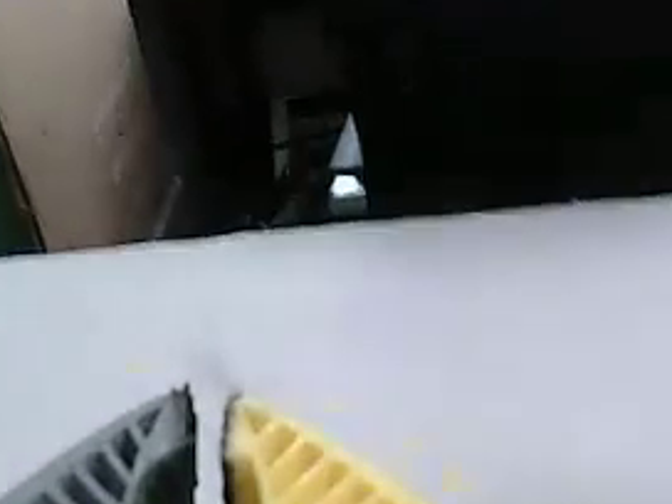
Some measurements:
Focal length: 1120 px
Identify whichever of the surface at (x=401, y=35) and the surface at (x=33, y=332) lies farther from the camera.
The surface at (x=401, y=35)
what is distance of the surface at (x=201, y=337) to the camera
Around 49 cm
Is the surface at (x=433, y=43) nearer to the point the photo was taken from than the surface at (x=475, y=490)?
Nope
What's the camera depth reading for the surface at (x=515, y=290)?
Around 48 cm
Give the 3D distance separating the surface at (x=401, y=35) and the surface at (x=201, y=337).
Around 28 cm
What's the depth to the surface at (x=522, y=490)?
Around 39 cm
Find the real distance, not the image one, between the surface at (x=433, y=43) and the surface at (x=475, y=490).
Around 36 cm
